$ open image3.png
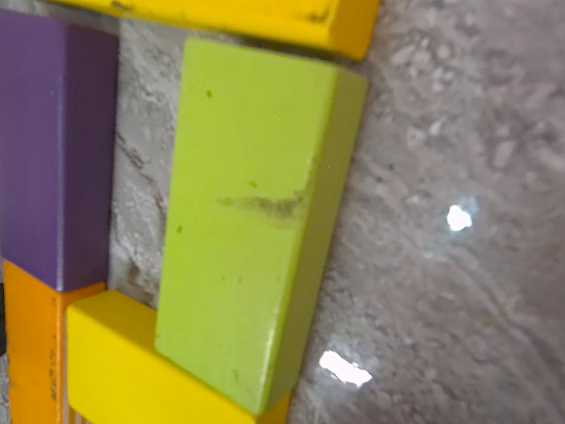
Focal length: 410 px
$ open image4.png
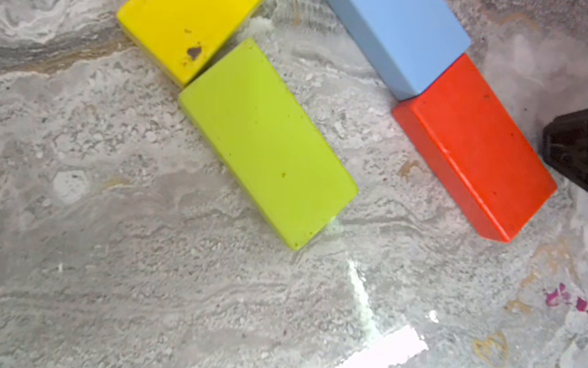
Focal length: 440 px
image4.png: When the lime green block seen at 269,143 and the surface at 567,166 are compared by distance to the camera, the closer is the lime green block seen at 269,143.
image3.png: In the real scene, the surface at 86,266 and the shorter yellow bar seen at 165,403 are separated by 43 millimetres, point to point.
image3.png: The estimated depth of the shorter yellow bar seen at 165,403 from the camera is 90 millimetres.
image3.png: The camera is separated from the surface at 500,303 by 67 millimetres.
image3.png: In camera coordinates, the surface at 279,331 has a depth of 72 millimetres.
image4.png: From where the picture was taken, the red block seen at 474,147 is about 161 millimetres away.
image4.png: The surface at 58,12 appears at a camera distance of 136 millimetres.
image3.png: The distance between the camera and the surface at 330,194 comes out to 72 millimetres.
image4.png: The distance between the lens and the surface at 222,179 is 152 millimetres.
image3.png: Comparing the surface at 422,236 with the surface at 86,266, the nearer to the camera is the surface at 422,236.
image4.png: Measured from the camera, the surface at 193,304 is 150 millimetres away.
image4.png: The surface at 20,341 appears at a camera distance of 136 millimetres.
